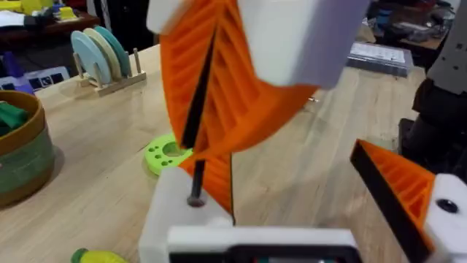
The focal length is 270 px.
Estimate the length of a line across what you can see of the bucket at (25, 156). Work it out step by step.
Actual span: about 14.0 cm
Opposite edges: (28, 93), (28, 196)
Span in pixels = 196 - 93 = 103 px
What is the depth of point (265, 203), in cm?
36.0
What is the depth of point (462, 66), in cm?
32.4
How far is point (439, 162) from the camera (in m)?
0.415
